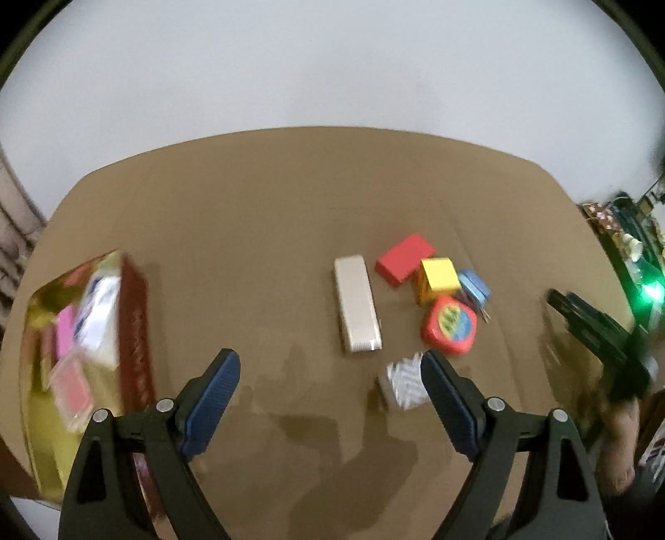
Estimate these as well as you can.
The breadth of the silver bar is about 3 centimeters.
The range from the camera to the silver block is 14 centimeters.
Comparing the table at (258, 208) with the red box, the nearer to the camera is the red box.
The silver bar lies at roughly 19 centimeters from the camera.
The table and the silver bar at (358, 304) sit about 15 centimeters from each other.
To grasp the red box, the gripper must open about 3 centimeters.
